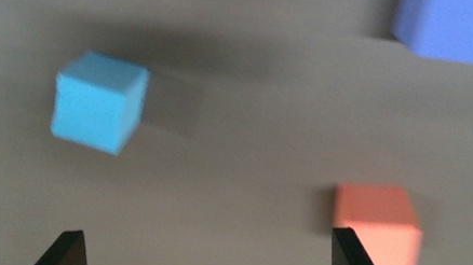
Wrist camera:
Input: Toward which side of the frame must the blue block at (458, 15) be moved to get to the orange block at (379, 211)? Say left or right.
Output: left
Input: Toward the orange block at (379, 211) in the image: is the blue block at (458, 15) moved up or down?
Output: down
